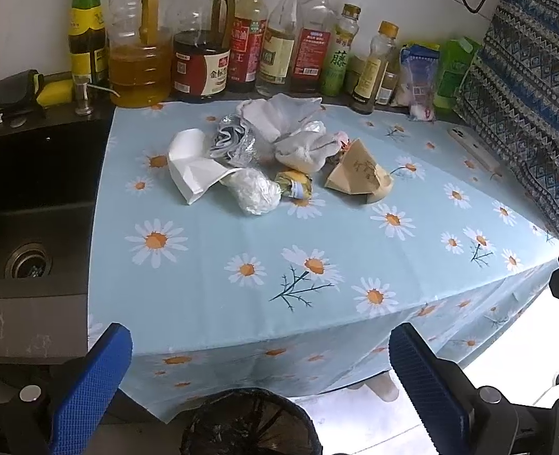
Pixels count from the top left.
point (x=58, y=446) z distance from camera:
50 mm
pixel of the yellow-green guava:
No yellow-green guava in this image
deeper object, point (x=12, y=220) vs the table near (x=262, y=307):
Point (x=12, y=220)
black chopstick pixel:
Not in view
